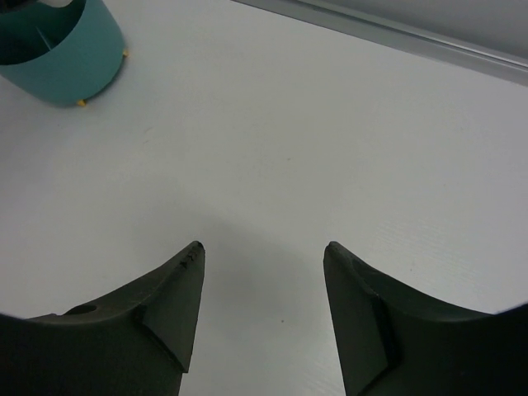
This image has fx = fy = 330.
> Left or right: where is the round teal plastic tub seen at x=63, y=53 relative to the jaws?
left
> tcp to the round teal plastic tub seen at x=63, y=53 along the approach axis, how far
25.9 centimeters
